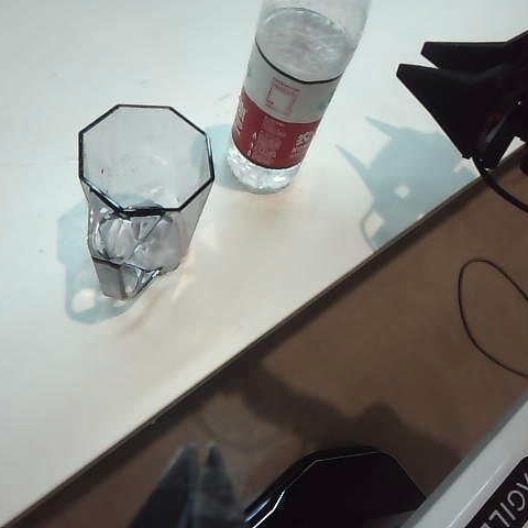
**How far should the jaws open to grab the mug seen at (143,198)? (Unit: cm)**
7.0 cm

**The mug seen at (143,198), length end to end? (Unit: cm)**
11.5 cm

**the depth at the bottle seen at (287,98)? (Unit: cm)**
33.1 cm

